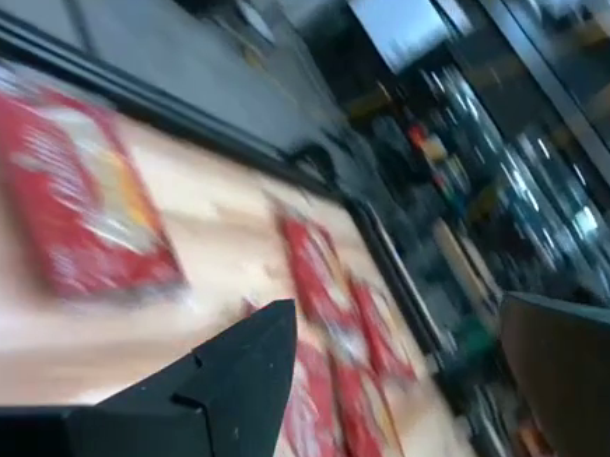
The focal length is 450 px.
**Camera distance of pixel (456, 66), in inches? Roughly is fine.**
159

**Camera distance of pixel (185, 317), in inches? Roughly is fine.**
13

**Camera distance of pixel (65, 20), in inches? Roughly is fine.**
77

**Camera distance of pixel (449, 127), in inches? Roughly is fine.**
156

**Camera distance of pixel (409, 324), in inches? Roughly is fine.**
30

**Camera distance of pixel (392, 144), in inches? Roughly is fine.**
165

